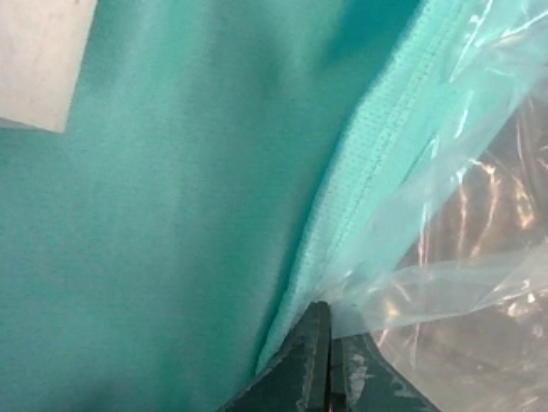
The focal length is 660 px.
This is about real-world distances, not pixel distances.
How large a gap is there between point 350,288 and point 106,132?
63mm

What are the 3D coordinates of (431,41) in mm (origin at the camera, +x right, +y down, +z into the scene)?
(31, -32, 127)

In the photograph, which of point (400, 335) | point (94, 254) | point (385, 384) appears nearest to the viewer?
point (385, 384)

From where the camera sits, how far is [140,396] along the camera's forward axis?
0.125 meters

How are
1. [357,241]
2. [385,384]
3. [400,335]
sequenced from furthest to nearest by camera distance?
1. [400,335]
2. [357,241]
3. [385,384]

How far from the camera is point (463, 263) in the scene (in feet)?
0.550

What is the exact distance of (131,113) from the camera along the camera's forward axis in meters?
0.116

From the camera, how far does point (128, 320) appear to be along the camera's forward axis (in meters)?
0.123

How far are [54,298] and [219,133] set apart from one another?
0.041 meters

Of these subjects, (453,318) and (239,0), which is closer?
(239,0)

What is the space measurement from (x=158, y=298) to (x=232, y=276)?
1.4 cm

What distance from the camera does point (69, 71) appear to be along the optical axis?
10.4cm

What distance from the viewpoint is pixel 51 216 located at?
4.44 inches

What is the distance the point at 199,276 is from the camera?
0.128 metres

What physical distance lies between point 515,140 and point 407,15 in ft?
0.203

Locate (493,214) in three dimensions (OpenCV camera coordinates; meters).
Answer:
(0.058, 0.002, 0.170)

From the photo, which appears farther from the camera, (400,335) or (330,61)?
(400,335)

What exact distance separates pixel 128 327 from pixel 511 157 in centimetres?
10.6

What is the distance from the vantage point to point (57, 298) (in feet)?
0.379

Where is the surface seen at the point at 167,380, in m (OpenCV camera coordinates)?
(-0.020, 0.034, 0.128)

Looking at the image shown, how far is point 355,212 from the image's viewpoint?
0.434 feet

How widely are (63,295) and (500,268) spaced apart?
0.113 metres
